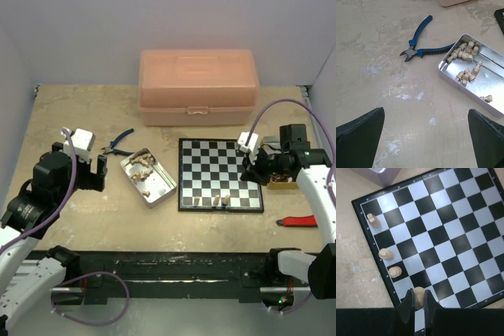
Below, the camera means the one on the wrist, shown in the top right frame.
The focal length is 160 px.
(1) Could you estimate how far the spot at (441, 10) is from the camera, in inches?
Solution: Roughly 18.1 in.
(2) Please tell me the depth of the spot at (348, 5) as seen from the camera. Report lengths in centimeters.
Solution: Estimated at 51.0 cm.
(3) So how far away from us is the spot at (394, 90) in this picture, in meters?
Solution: Somewhere near 0.410 m.
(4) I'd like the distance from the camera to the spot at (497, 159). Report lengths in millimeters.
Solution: It's 78 mm away.
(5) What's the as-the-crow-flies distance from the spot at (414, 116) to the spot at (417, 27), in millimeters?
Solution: Roughly 252 mm in a straight line.
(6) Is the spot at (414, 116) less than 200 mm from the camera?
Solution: No.
